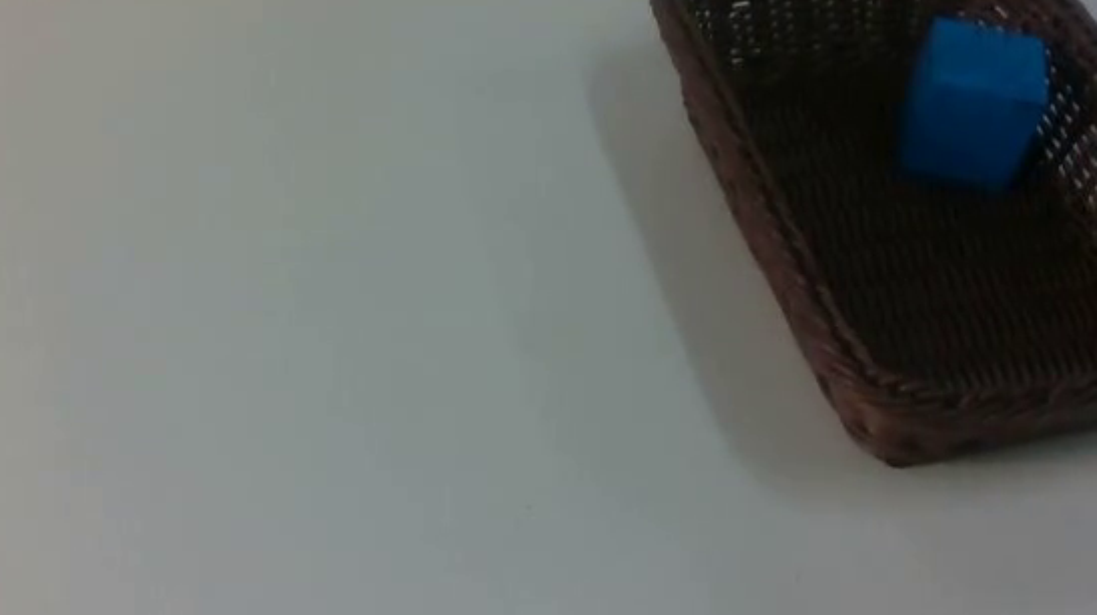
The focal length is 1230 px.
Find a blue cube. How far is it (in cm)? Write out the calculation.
Location: (975, 101)
Opposite edges: (960, 182), (991, 27)
Span in pixels = sqrt((991 - 960)**2 + (182 - 27)**2) = 158 px
Actual span ~ 6.9 cm
Depth = focal length * actual span / span in pixels = 1230 * 6.9 / 158 = 53.7 cm
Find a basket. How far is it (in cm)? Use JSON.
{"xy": [757, 201], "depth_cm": 48.6}
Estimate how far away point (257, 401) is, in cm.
51.0
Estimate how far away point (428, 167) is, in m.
0.607
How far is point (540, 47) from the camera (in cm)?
67.1
